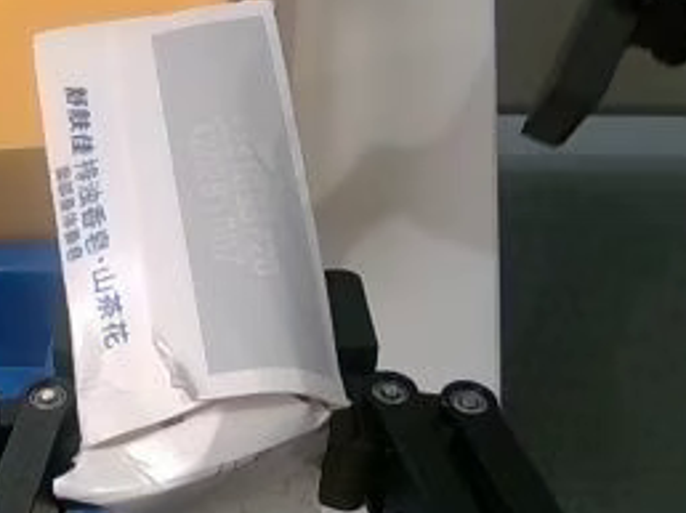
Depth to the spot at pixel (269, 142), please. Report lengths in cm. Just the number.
15.7

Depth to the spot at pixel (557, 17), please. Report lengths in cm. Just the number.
108.3

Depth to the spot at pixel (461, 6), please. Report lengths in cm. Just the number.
43.7

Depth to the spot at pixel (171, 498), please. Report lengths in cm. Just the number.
14.9

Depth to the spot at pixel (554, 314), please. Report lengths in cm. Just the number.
109.6

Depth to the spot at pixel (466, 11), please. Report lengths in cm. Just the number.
43.4

